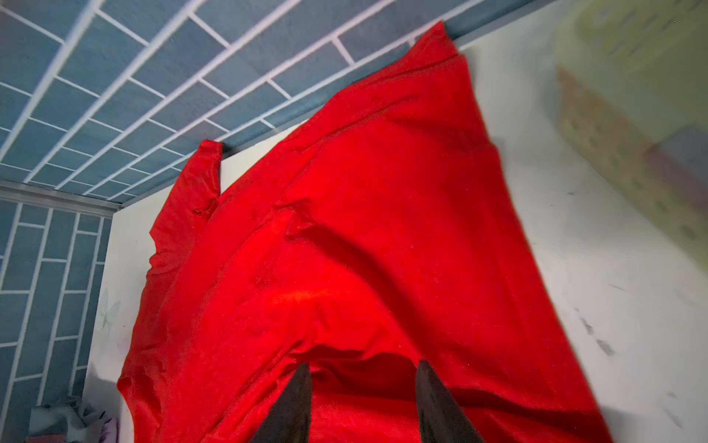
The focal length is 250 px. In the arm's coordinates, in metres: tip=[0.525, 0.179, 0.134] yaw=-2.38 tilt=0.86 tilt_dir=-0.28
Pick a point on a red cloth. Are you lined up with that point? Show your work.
Red cloth: at (357, 263)
Spot straight below the gripper: (434, 333)
Gap right in the picture ~ -0.064 m
Gap up in the picture ~ 0.053 m
Picture right, in the arm's axes = (cos(yaw), sin(yaw)) = (cos(-2.38), sin(-2.38)) = (-0.724, -0.690)
Picture up, in the arm's axes = (-sin(yaw), cos(yaw)) = (0.690, -0.724)
Move = gap right * picture right + gap up * picture up = -0.064 * (-0.724, -0.690) + 0.053 * (0.690, -0.724) = (0.083, 0.006) m
New position = tip + move = (0.525, 0.179) + (0.083, 0.006) = (0.608, 0.185) m
Length of the move = sqrt(0.083**2 + 0.006**2) = 0.083 m
Lined up (within 0.02 m)? 0.083 >= 0.02, so no
